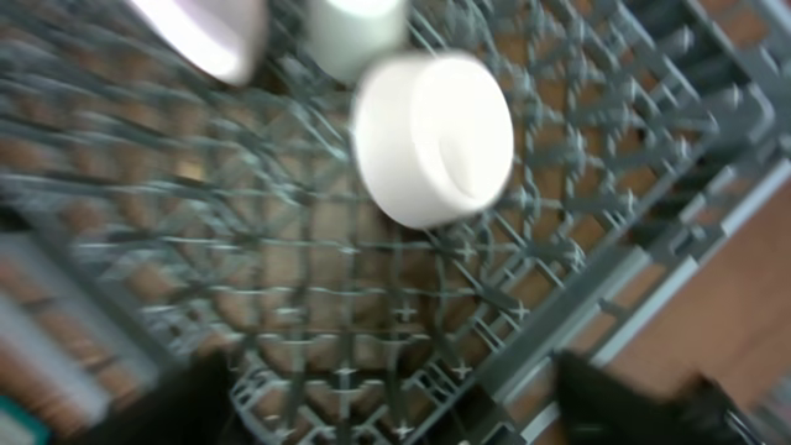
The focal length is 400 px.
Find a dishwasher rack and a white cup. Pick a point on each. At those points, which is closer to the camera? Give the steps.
Dishwasher rack: at (210, 230), depth ≈ 31.8 cm
White cup: at (433, 127), depth ≈ 23.3 cm
Comparison: 23.3 < 31.8
Answer: white cup
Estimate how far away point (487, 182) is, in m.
0.26
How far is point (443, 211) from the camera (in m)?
0.25
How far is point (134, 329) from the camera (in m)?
0.28
